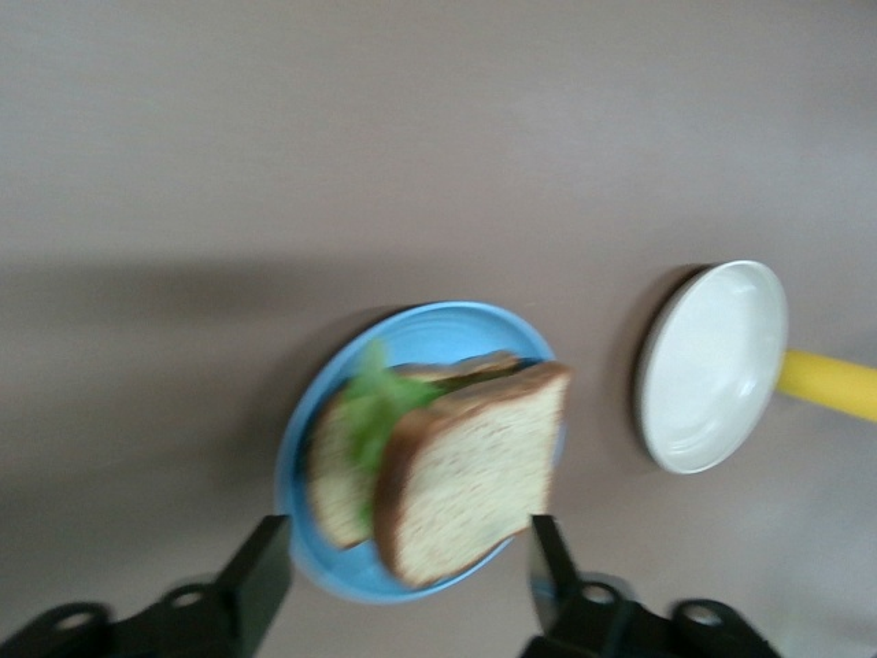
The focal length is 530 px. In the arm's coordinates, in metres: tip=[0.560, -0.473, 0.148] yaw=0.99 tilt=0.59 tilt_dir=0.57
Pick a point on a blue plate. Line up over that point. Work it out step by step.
Blue plate: at (446, 332)
Where the gripper would land: (275, 374)
Gap right in the picture ≈ 0.107 m
Gap up in the picture ≈ 0.007 m
Picture right, in the arm's axes = (cos(yaw), sin(yaw)) = (cos(0.99), sin(0.99)) = (0.549, 0.836)
Picture up, in the arm's axes = (-sin(yaw), cos(yaw)) = (-0.836, 0.549)
Move = gap right × picture right + gap up × picture up = 0.107 × (0.549, 0.836) + 0.007 × (-0.836, 0.549) = (0.053, 0.093) m
Target = tip + move = (0.560, -0.473) + (0.053, 0.093) = (0.613, -0.380) m
Distance to move = √(0.053² + 0.093²) = 0.107 m
Lined up already (within 0.02 m)? 0.107 ≥ 0.02, so no
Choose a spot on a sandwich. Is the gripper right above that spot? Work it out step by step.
Sandwich: at (430, 458)
Where the gripper would land: (275, 374)
Gap right in the picture ≈ 0.052 m
Gap up in the picture ≈ -0.029 m
Picture right, in the arm's axes = (cos(yaw), sin(yaw)) = (cos(0.99), sin(0.99)) = (0.549, 0.836)
Picture up, in the arm's axes = (-sin(yaw), cos(yaw)) = (-0.836, 0.549)
Move = gap right × picture right + gap up × picture up = 0.052 × (0.549, 0.836) + (-0.029) × (-0.836, 0.549) = (0.053, 0.028) m
Target = tip + move = (0.560, -0.473) + (0.053, 0.028) = (0.613, -0.445) m
Distance to move = √(0.053² + 0.028²) = 0.060 m
Lined up (within 0.02 m)? 0.060 ≥ 0.02, so no
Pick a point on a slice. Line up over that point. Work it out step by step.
Slice: at (467, 466)
Where the gripper would land: (275, 374)
Gap right in the picture ≈ 0.074 m
Gap up in the picture ≈ -0.041 m
Picture right, in the arm's axes = (cos(yaw), sin(yaw)) = (cos(0.99), sin(0.99)) = (0.549, 0.836)
Picture up, in the arm's axes = (-sin(yaw), cos(yaw)) = (-0.836, 0.549)
Move = gap right × picture right + gap up × picture up = 0.074 × (0.549, 0.836) + (-0.041) × (-0.836, 0.549) = (0.075, 0.039) m
Target = tip + move = (0.560, -0.473) + (0.075, 0.039) = (0.635, -0.434) m
Distance to move = √(0.075² + 0.039²) = 0.085 m
Lined up already (within 0.02 m)? 0.085 ≥ 0.02, so no
